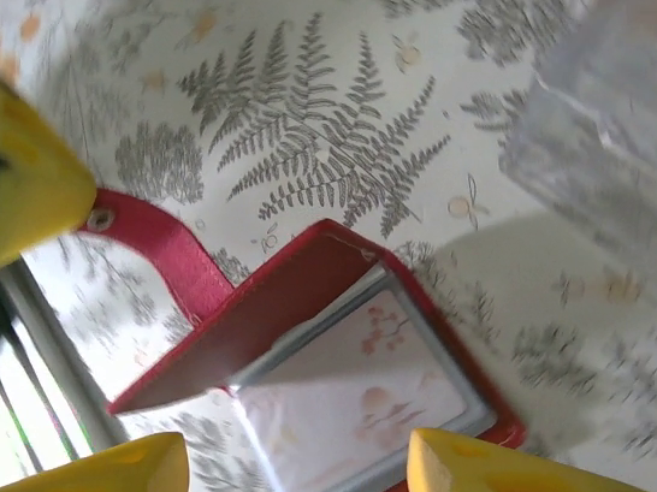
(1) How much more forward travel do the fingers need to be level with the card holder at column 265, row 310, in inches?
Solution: 2.8 inches
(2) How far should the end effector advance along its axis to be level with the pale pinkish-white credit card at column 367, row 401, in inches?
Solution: 3.1 inches
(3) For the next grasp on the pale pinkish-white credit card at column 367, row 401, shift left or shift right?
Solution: right
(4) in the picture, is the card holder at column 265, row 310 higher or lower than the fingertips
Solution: higher
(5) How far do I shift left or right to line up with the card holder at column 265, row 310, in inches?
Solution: 0.4 inches to the left
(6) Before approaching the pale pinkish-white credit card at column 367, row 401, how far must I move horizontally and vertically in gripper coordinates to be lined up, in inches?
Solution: 1.2 inches to the right / 2.2 inches down
